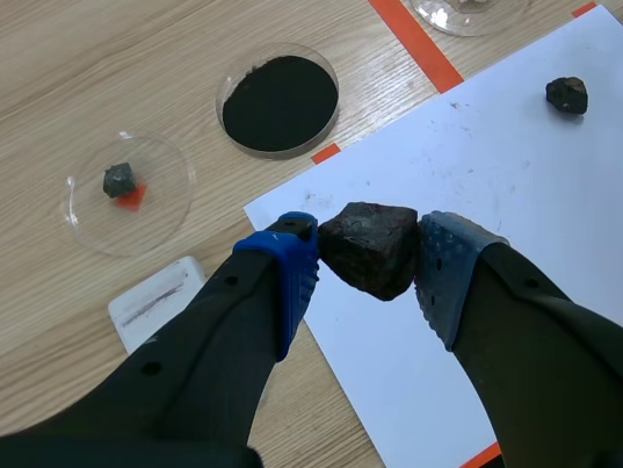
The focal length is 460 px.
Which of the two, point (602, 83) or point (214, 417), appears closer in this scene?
point (214, 417)

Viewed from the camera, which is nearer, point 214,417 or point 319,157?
point 214,417

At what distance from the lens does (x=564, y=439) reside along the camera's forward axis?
0.268 feet

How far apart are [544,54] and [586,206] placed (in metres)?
0.117

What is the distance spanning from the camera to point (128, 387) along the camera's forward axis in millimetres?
74

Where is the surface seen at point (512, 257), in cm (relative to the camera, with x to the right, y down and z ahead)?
(4.9, 0.6, 10.8)

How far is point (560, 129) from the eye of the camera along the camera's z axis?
0.300m

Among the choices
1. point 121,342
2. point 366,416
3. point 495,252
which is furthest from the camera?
point 121,342

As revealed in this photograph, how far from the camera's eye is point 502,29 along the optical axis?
1.078 ft

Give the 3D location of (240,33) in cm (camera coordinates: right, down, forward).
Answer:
(-5.5, -15.6, 35.7)

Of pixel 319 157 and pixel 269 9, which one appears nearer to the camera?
pixel 319 157

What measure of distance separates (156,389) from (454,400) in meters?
0.226

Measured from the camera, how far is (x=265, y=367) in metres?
0.117

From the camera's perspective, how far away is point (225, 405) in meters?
0.093

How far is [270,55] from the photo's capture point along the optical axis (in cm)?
34.7

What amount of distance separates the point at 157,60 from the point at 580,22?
0.318 m

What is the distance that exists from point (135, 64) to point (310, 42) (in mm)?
138

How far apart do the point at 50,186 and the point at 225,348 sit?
1.008 feet

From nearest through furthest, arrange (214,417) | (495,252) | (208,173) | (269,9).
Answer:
(214,417) < (495,252) < (208,173) < (269,9)

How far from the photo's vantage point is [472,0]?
339mm

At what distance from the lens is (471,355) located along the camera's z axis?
117 mm

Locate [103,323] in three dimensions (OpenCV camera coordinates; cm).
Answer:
(-13.5, 5.8, 30.1)

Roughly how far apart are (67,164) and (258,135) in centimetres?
14.4
